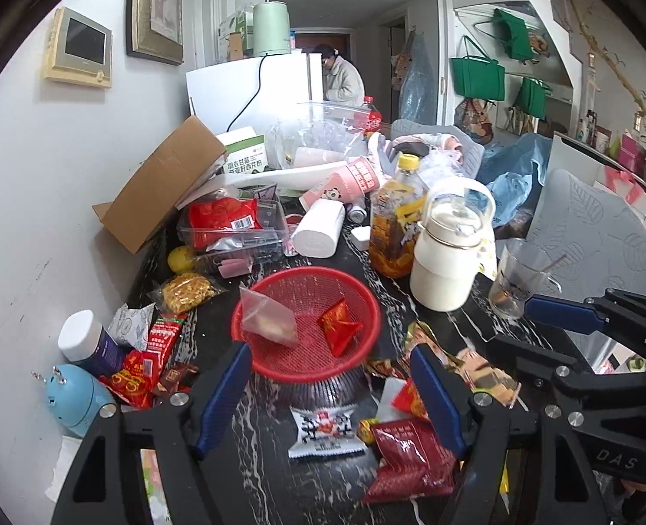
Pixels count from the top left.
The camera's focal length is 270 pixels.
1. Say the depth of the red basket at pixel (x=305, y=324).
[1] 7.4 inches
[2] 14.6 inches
[2] 14.6 inches
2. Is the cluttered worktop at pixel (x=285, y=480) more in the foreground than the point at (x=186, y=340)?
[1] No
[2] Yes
[2] Yes
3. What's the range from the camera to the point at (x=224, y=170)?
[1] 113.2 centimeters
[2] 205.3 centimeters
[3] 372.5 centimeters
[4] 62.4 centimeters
[4] 62.4 centimeters
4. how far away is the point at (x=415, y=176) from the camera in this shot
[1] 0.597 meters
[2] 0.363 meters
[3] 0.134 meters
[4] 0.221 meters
[2] 0.363 meters
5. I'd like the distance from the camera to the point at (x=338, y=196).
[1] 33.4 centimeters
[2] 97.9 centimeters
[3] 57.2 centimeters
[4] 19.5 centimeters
[3] 57.2 centimeters
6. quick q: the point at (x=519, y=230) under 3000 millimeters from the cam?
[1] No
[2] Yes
[2] Yes
